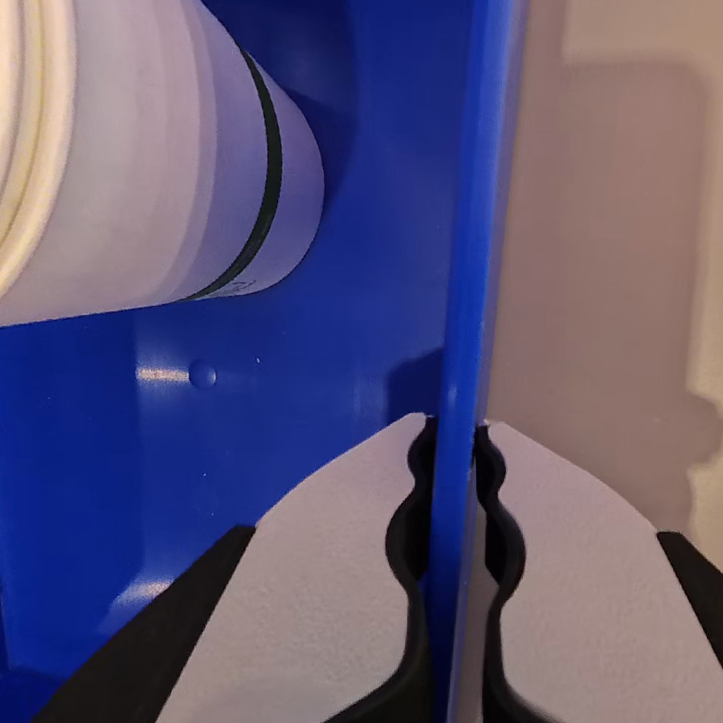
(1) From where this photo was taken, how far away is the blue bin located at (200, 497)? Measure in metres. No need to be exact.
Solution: 0.22 metres.
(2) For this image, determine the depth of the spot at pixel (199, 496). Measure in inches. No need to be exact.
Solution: 9 inches.
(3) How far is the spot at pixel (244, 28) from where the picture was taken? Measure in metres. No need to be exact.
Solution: 0.20 metres.
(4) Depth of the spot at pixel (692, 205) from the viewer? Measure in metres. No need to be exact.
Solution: 0.16 metres.
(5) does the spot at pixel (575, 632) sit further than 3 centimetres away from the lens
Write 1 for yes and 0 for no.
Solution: 1
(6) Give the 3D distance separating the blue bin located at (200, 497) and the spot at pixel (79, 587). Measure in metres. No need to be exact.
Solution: 0.07 metres.
